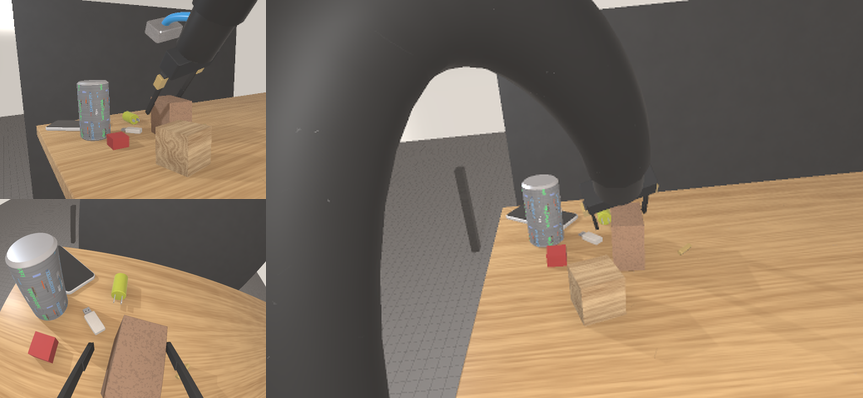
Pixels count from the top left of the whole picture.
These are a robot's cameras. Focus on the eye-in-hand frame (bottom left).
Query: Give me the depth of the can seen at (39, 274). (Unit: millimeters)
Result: 118 mm.
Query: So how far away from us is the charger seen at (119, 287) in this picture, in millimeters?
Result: 236 mm.
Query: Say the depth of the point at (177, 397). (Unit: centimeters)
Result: 17.1 cm.
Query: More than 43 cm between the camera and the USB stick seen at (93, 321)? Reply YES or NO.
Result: NO.
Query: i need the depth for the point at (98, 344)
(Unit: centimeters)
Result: 19.5 cm.
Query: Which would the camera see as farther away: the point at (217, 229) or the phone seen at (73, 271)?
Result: The point at (217, 229).
